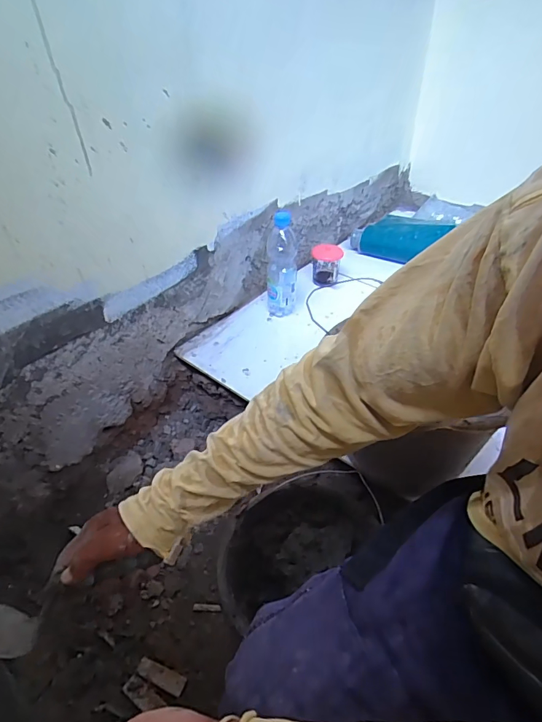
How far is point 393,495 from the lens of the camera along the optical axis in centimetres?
65.9

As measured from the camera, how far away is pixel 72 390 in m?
0.753

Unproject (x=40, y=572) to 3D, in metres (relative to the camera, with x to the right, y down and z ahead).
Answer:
(-0.385, 0.354, 0.718)

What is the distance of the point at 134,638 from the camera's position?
66.0 centimetres

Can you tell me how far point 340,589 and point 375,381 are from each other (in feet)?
0.717

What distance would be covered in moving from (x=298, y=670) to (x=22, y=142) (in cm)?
66.2

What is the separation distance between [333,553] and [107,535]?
36.6 cm

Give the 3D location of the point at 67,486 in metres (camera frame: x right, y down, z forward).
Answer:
(-0.388, 0.239, 0.818)

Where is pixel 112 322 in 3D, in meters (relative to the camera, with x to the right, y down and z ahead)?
(-0.281, -0.068, 0.760)

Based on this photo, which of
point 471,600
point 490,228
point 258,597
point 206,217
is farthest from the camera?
point 206,217

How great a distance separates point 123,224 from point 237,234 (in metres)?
0.284

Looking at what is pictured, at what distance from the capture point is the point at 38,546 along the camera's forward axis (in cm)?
75.6

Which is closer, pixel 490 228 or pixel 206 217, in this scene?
pixel 490 228

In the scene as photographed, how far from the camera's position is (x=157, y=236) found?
2.508 ft

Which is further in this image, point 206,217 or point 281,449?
point 206,217

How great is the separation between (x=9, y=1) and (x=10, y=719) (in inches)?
34.91

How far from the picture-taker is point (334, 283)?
1099 millimetres

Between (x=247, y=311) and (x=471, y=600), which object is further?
(x=247, y=311)

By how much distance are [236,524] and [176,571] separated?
19.2cm

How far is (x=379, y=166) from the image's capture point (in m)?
1.472

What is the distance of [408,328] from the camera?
30.8cm

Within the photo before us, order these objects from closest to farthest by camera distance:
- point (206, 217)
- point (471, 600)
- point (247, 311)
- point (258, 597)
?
point (471, 600) < point (258, 597) < point (206, 217) < point (247, 311)

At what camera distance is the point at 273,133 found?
40.12 inches
